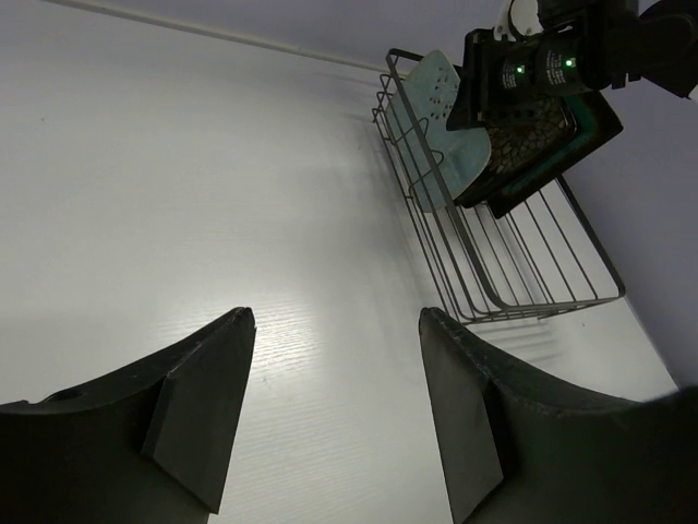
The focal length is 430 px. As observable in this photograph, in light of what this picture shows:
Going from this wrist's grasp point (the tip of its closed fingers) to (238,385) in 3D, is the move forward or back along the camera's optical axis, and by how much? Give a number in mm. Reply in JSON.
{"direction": "back", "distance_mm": 20}

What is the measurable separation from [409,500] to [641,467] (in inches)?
16.42

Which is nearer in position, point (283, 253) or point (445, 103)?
point (283, 253)

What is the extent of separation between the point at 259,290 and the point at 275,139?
229 millimetres

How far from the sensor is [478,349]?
0.329 ft

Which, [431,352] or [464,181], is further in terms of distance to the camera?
[464,181]

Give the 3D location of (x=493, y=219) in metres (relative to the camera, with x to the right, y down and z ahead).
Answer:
(0.228, -0.078, 0.688)

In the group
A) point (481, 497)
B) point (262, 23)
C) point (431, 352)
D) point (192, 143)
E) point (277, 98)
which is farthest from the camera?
point (262, 23)

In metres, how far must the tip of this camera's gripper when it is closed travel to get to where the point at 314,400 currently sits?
0.289

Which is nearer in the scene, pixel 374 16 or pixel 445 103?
pixel 445 103

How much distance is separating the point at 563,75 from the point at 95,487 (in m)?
0.429

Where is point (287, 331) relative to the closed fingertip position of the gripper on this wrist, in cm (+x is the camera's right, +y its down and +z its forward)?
(-6.1, 4.8, 28.8)

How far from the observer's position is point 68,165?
0.416 metres

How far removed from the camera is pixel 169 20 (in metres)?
0.598

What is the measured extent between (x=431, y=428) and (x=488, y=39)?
0.407 m

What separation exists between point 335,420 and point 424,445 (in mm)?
103

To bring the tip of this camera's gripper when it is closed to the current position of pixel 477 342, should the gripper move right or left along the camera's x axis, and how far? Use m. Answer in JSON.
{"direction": "right", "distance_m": 0.037}

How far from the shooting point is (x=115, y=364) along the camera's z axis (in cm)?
35.3

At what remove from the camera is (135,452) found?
0.225 feet

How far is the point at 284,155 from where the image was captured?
1.831 feet

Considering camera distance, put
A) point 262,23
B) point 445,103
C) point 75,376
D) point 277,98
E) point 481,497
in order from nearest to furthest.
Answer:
1. point 481,497
2. point 75,376
3. point 445,103
4. point 277,98
5. point 262,23

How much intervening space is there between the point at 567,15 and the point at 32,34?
22.10 inches

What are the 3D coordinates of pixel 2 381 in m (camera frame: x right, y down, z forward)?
(-0.261, 0.085, 0.315)

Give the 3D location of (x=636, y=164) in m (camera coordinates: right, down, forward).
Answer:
(0.523, -0.191, 0.776)

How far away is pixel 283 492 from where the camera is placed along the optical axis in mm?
361

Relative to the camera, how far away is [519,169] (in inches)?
22.00

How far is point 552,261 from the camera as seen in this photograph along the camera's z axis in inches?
27.89
